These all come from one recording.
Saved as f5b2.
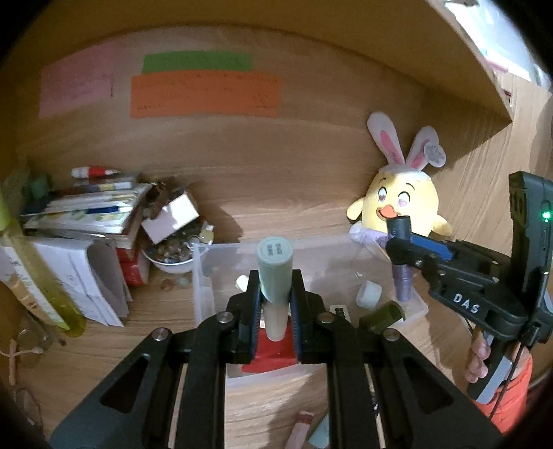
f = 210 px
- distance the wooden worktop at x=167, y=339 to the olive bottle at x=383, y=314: 25.5 centimetres.
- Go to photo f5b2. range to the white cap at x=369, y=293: 27.0 centimetres.
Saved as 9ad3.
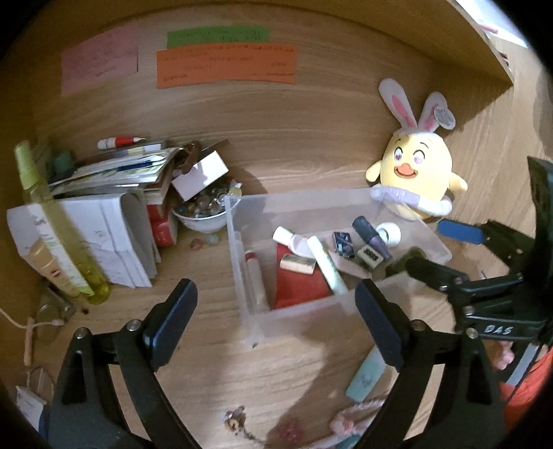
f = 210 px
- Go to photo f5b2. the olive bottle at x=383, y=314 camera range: 22.9 centimetres.
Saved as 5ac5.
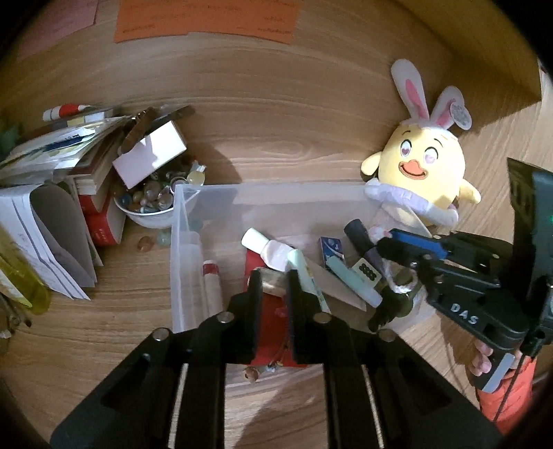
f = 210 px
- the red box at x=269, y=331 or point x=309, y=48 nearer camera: The red box at x=269, y=331.
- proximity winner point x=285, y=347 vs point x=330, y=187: Point x=285, y=347.
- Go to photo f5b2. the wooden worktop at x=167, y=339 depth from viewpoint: 6.0 centimetres.
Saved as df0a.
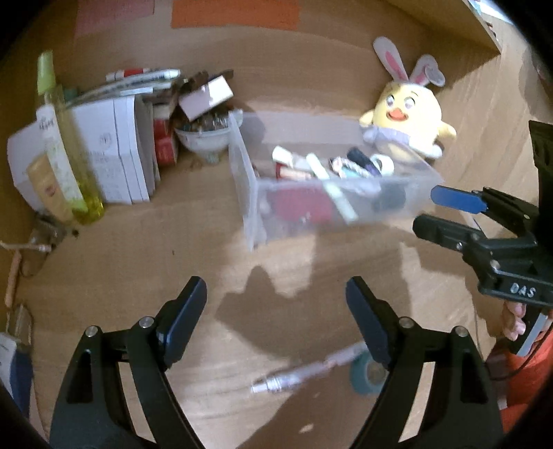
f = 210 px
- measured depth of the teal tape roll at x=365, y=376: 11.2 centimetres.
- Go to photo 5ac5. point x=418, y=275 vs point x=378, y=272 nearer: Point x=418, y=275.
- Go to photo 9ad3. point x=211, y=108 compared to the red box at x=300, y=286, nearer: The red box at x=300, y=286.
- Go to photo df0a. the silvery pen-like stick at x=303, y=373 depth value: 12.0 centimetres.
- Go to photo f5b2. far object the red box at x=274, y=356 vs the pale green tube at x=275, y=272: The red box.
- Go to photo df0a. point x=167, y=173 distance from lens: 27.2 centimetres.
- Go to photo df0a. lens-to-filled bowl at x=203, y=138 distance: 25.8 centimetres.
